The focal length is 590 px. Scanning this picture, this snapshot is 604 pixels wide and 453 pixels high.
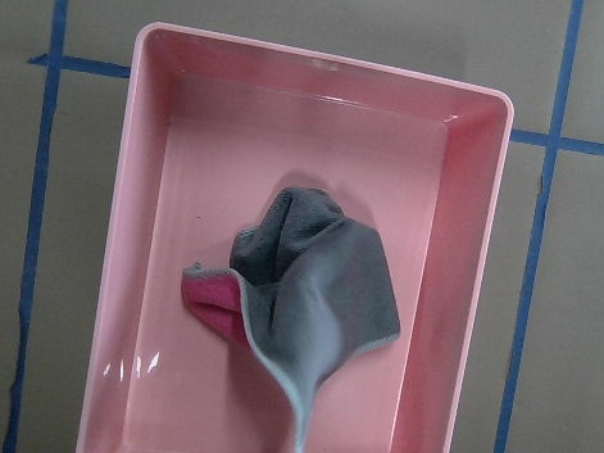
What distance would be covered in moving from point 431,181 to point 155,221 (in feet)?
0.738

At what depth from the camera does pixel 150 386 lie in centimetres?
48.2

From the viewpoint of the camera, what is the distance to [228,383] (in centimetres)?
48.7

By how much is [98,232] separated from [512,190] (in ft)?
1.116

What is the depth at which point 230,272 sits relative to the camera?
455 mm

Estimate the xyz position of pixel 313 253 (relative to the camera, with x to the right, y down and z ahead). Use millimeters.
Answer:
(9, 20, 445)

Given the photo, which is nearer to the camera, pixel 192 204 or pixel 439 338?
pixel 439 338

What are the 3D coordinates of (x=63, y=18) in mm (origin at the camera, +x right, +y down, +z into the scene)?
(-180, -157, 460)

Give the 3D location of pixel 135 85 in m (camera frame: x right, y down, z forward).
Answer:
(-0.102, -0.086, 0.369)

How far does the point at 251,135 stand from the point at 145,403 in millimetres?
232

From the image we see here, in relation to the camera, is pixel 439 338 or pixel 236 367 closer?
pixel 439 338

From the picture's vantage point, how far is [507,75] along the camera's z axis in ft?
1.597

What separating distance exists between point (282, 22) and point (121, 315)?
254mm

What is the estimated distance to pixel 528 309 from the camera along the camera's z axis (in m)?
0.504

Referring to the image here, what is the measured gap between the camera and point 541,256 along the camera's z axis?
0.501 meters

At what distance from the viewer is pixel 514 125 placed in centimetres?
49.0

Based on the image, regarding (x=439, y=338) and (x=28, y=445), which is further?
(x=28, y=445)

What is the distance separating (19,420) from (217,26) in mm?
349

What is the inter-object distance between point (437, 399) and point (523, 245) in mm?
161

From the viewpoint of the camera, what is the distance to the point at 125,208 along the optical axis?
1.275 feet

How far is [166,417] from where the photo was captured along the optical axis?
0.485 m
